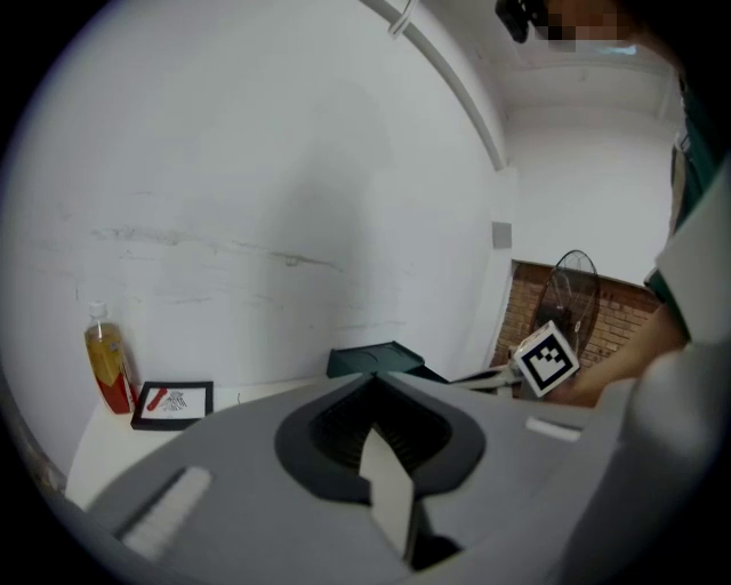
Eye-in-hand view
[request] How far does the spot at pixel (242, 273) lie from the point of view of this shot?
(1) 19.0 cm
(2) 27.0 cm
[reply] 2
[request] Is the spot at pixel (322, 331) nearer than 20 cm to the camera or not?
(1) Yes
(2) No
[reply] 2
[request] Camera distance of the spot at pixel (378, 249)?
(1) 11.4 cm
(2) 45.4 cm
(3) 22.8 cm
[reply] 2
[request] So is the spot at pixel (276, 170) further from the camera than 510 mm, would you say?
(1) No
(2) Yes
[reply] 1
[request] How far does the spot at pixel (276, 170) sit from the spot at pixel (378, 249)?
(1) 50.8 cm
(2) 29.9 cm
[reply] 2
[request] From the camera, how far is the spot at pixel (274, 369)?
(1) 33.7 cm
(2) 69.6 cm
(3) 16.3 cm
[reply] 1
